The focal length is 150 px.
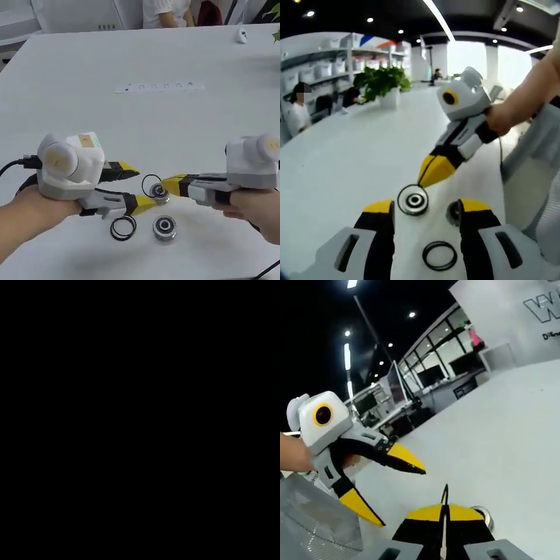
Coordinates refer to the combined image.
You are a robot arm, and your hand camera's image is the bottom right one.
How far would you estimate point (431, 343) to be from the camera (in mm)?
3706

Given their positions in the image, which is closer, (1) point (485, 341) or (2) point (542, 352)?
(2) point (542, 352)

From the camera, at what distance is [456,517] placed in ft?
0.243

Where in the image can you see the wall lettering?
(555, 303)

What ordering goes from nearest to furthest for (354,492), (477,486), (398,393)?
(354,492) → (477,486) → (398,393)

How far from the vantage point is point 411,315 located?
9.579 ft

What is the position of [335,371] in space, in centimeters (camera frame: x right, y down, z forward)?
(-216.8, -124.0, 323.2)

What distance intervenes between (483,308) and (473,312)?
195mm

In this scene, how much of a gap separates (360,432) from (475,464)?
19.1 centimetres

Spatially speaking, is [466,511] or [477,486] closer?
[466,511]

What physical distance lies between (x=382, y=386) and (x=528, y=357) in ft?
13.643

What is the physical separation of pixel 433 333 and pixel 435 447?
3.899m

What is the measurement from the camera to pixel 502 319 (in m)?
1.679

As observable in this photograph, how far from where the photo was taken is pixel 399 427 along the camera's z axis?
3.032 metres

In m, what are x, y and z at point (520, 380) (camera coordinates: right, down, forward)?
(0.442, -0.185, 0.547)

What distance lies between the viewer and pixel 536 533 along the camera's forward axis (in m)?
0.078

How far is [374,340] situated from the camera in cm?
59.1

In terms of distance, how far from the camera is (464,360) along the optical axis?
2905mm
